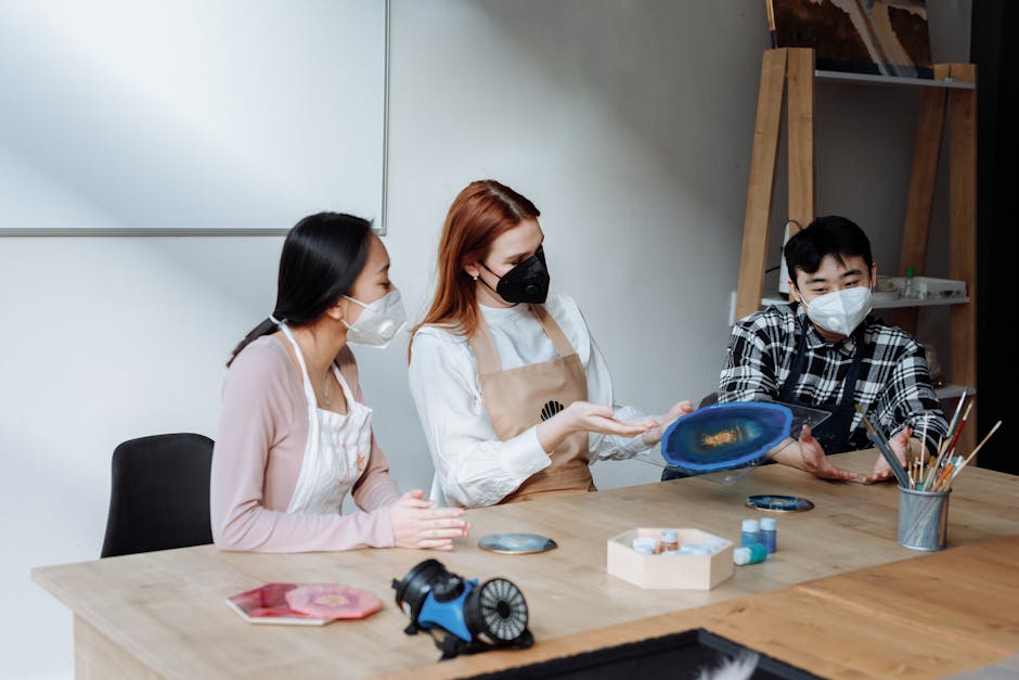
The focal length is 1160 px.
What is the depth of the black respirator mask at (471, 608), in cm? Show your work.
Edge pixels: (395, 604), (528, 604)
Physical span across the line of sight ≈ 17.0 cm
Span in the image = 528 - 395 = 133 px
Distance = focal length · physical span / span in the image = 1160 · 17.0 / 133 = 148.3 cm
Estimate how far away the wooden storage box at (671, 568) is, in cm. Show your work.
Edge pixels: (606, 560), (734, 560)
Physical span across the line of sight ≈ 19.3 cm
Span in the image = 734 - 606 = 128 px
Distance = focal length · physical span / span in the image = 1160 · 19.3 / 128 = 174.9 cm
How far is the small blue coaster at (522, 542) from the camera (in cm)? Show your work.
Edge pixels: (477, 544), (557, 544)
Physical span across the line of sight ≈ 13.3 cm
Span in the image = 557 - 477 = 80 px
Distance = focal length · physical span / span in the image = 1160 · 13.3 / 80 = 192.8 cm
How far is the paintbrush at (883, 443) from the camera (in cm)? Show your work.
Edge pixels: (858, 404), (908, 488)
Physical span across the line of sight ≈ 17.1 cm
Span in the image = √((908 - 858)² + (488 - 404)²) = 98 px
Distance = focal length · physical span / span in the image = 1160 · 17.1 / 98 = 202.4 cm
